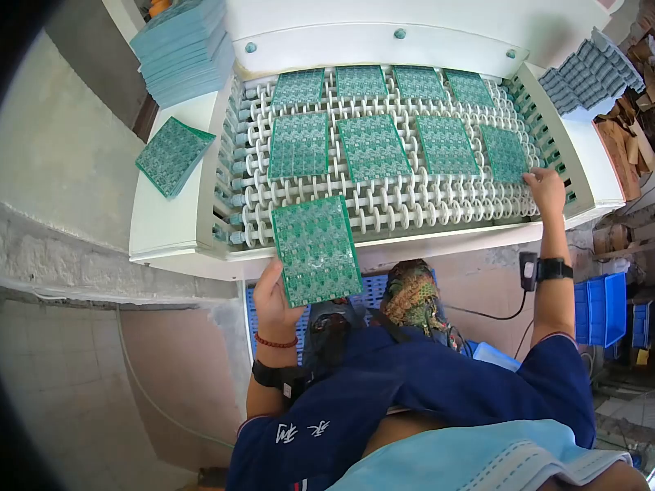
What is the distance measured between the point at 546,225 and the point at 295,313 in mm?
447

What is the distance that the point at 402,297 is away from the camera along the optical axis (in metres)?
0.646

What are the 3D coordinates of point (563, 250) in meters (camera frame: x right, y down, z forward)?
(0.395, 0.008, 0.287)

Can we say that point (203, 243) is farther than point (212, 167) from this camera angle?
No

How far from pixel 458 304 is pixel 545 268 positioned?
3.378 feet

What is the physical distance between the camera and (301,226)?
351 millimetres

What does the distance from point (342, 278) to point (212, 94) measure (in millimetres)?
404

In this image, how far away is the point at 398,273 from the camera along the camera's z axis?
782 millimetres

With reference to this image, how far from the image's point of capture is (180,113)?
1.251ft

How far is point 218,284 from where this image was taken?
3.710 feet

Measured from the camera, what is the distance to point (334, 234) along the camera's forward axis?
34.5 centimetres

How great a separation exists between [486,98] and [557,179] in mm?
272

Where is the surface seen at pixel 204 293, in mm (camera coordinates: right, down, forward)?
(-545, 206, 1005)

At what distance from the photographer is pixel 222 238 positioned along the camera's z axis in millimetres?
395

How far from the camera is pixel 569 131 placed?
308 mm

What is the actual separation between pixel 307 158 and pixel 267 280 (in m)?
0.221

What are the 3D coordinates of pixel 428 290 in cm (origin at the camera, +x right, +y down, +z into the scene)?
(27.5, 12.4, 64.9)

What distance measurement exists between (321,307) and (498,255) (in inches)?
45.31

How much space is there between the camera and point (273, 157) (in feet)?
1.409
